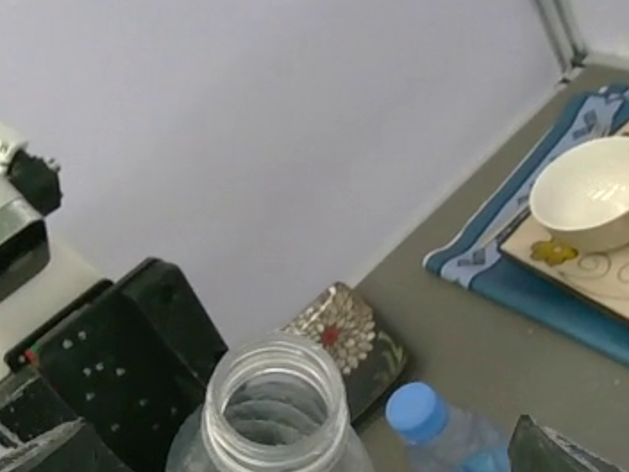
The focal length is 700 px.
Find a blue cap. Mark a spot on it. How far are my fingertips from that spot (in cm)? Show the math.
Where the fingertips would meet: at (303, 435), depth ~ 14.9 cm
Blue cap: at (415, 410), depth ~ 40.6 cm
Forward = object depth - fingertip depth = 40.6 - 14.9 = 25.7 cm
Right of the fingertips ~ 5.8 cm
Down from the fingertips ~ 2.0 cm
Straight-line distance = sqrt(forward**2 + right**2 + down**2) = sqrt(25.7**2 + 5.8**2 + 2.0**2) = 26.4 cm
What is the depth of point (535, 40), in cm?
90.4
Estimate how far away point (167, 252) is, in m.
0.817
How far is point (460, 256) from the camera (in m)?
0.781
